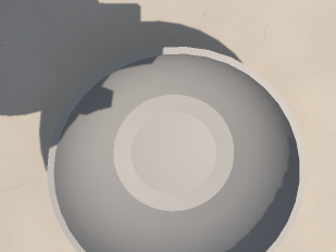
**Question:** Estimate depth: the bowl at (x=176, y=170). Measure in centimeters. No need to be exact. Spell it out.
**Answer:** twenty-nine centimetres

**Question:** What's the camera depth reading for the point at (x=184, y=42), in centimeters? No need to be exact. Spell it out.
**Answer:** twenty-eight centimetres

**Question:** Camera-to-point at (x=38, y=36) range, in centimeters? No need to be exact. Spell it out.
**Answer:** twenty-eight centimetres

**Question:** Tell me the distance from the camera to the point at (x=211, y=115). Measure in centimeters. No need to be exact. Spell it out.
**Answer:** twenty-eight centimetres

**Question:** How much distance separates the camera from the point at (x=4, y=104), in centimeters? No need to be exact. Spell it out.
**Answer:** twenty-eight centimetres

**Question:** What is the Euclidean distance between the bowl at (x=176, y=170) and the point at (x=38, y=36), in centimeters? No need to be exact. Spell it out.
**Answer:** ten centimetres

